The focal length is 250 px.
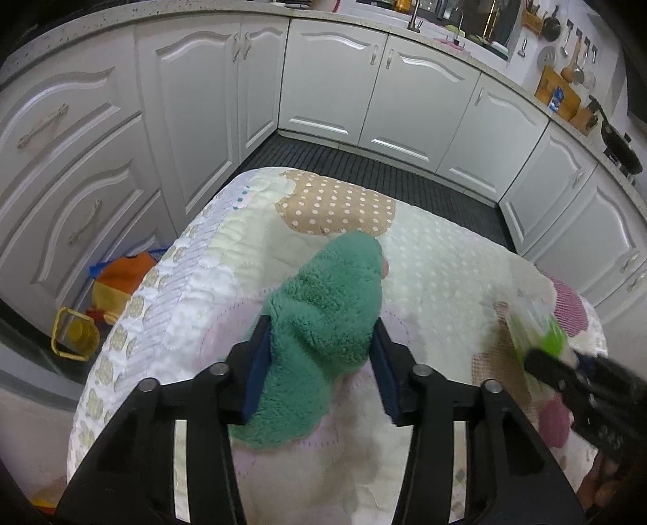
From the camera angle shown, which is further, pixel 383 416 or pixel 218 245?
pixel 218 245

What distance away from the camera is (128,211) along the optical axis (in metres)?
0.436

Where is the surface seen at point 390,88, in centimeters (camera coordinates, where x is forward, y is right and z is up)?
(92.8, 33.4, 83.2)

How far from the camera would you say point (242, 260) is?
172mm

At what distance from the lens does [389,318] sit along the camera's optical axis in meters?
0.163

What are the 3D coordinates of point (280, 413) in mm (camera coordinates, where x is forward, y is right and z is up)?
(96, -18, -67)

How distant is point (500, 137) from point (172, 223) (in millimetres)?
1497

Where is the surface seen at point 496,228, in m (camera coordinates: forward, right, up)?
(1.131, 0.986, 0.201)

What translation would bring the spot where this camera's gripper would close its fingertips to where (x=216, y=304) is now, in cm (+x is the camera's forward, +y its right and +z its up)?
(1.9, -6.7, 0.9)

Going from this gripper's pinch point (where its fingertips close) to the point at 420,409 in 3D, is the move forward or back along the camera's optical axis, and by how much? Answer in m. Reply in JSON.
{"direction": "back", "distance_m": 0.068}

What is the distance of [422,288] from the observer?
181 mm

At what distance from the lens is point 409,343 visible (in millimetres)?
154

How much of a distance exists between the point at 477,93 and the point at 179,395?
1.370 meters

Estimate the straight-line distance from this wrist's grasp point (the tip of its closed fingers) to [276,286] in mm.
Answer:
49

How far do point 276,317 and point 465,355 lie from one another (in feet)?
0.457

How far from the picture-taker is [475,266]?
0.667 feet

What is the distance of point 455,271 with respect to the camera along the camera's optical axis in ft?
0.641

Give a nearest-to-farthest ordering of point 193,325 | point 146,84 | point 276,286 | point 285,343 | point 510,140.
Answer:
1. point 285,343
2. point 193,325
3. point 276,286
4. point 146,84
5. point 510,140

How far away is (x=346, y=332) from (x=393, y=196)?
1.115 m

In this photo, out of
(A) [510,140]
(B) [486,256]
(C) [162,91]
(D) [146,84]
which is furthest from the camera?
(A) [510,140]

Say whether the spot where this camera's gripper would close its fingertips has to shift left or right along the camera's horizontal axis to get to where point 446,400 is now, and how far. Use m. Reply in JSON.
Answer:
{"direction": "right", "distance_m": 0.039}

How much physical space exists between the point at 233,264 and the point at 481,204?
1525mm

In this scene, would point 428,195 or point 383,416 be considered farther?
point 428,195

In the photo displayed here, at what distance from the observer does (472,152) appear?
3.440 feet

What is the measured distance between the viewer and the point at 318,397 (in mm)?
105

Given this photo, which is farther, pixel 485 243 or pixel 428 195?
pixel 428 195

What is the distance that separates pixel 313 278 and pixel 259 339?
38 mm
